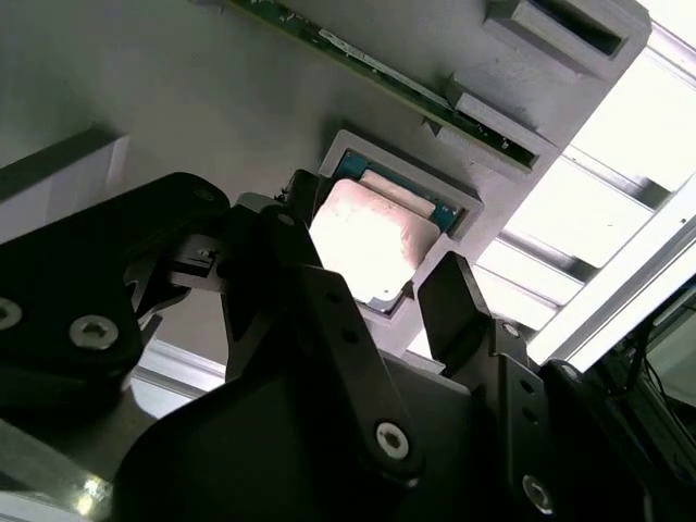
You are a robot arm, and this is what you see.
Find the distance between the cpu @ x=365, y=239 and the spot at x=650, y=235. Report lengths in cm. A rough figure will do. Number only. 12
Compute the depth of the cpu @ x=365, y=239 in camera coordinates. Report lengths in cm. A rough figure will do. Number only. 16
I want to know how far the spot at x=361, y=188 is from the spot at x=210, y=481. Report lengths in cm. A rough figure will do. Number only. 11
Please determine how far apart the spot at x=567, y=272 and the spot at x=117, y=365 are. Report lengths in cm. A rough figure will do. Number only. 18
